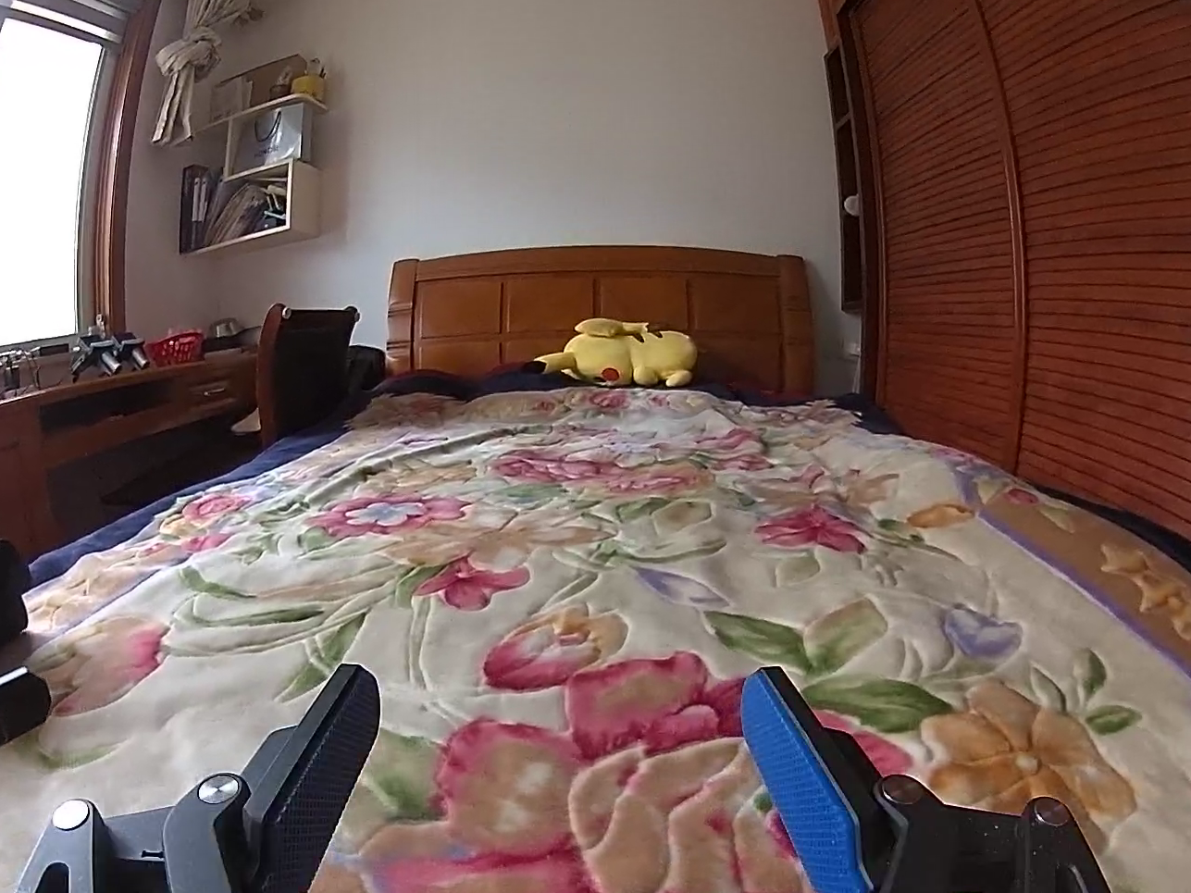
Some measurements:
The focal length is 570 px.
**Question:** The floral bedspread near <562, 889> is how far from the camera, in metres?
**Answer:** 0.207 metres

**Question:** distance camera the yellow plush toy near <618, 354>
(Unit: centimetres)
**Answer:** 159.6 centimetres

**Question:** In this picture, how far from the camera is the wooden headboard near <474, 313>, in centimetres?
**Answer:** 182.0 centimetres

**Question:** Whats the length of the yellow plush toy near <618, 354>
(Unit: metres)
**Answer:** 0.380 metres

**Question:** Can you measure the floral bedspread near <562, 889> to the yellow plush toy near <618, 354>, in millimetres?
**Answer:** 1541 millimetres

